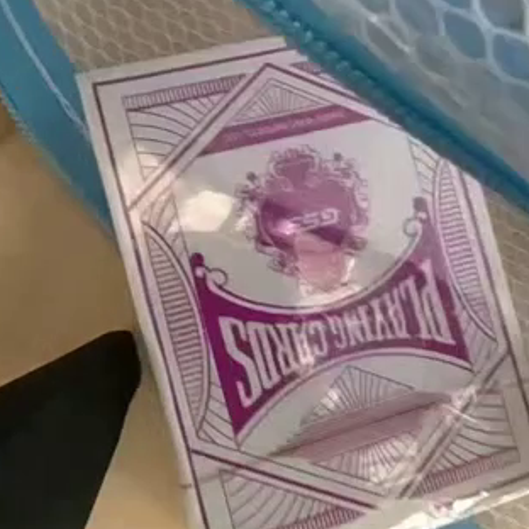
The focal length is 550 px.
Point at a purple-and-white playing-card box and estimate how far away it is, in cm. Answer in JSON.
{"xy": [321, 312], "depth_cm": 9.2}
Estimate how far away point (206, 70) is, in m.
0.093
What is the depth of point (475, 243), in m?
0.098
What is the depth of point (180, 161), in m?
0.091
